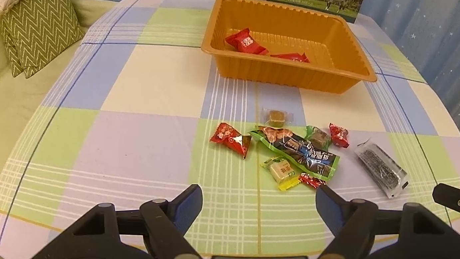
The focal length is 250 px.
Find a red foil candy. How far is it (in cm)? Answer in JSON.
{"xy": [226, 135], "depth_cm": 29.3}
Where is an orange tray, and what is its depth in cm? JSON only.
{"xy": [282, 28], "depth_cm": 49.5}
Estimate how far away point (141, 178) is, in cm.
25.2
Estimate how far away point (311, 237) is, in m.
0.245
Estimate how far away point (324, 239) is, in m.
0.245
